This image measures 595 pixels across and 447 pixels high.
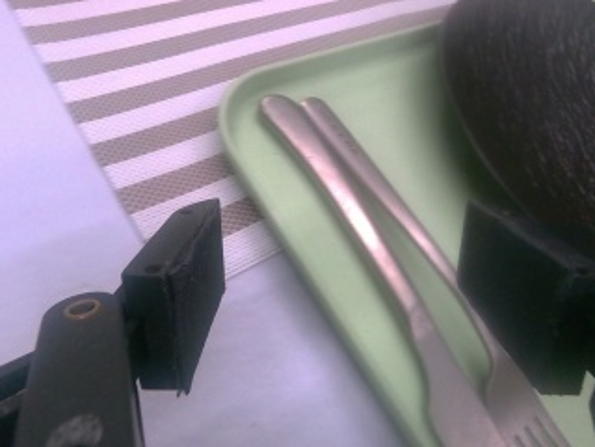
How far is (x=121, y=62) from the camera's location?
177 millimetres

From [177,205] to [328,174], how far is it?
0.062 metres

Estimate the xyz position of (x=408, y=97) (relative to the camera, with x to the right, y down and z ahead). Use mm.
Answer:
(56, -64, 204)

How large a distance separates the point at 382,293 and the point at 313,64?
0.111m

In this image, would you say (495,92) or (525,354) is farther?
(495,92)

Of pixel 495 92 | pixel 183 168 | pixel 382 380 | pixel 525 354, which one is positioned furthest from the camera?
pixel 495 92

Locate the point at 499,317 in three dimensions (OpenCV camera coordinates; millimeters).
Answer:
(45, 21, 90)

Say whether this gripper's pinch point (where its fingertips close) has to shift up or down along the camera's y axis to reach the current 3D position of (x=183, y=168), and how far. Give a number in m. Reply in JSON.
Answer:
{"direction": "up", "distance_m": 0.028}

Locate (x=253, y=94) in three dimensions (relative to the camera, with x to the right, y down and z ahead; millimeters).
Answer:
(-19, -57, 176)

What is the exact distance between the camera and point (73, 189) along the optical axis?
0.477 feet

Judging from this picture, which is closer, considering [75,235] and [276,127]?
[75,235]

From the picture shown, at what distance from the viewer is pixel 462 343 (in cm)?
14.6

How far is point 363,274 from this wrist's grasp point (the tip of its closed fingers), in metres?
0.042

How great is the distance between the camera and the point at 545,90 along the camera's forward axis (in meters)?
0.221

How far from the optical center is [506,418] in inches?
5.41

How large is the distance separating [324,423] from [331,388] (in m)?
0.011

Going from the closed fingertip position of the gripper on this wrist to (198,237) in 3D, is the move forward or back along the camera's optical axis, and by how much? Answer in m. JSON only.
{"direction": "back", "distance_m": 0.027}

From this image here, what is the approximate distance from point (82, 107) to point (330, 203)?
0.351 feet

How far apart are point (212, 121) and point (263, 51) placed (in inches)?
2.11

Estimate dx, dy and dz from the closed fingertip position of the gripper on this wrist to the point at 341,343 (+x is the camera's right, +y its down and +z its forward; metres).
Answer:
(0.004, 0.036, 0.029)

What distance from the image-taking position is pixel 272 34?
0.207 m

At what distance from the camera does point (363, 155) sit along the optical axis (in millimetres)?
178

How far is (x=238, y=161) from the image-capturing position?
0.151 metres

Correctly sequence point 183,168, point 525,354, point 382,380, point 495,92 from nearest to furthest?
point 525,354
point 382,380
point 183,168
point 495,92

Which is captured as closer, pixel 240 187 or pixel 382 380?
pixel 382 380

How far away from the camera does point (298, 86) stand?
188 mm

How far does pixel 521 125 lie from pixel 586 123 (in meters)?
0.049
